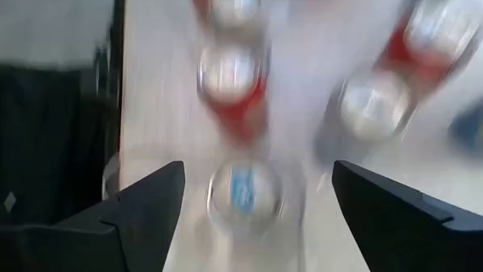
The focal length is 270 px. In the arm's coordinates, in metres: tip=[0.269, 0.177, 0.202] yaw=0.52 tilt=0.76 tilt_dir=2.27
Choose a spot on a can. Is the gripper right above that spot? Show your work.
Can: at (233, 69)
Spot straight below the gripper: (278, 210)
Error right in the image ≈ -0.029 m
Error up in the image ≈ 0.110 m
Image right, in the arm's axes = (cos(yaw), sin(yaw)) = (cos(0.52), sin(0.52)) = (0.868, 0.497)
Image up, in the arm's axes = (-sin(yaw), cos(yaw)) = (-0.497, 0.868)
Move = error right * image right + error up * image up = -0.029 * (0.868, 0.497) + 0.110 * (-0.497, 0.868) = (-0.080, 0.081) m
Goal = tip + move = (0.269, 0.177) + (-0.080, 0.081) = (0.189, 0.258) m
Length of the move = sqrt((-0.080)^2 + 0.081^2) = 0.114 m
Lined up (within 0.02 m)? 0.114 >= 0.02, so no
